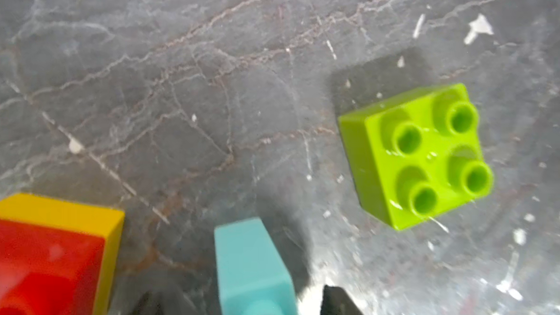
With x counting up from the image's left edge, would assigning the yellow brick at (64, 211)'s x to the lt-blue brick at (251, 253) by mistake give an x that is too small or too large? too small
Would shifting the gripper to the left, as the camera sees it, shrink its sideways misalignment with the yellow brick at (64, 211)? yes
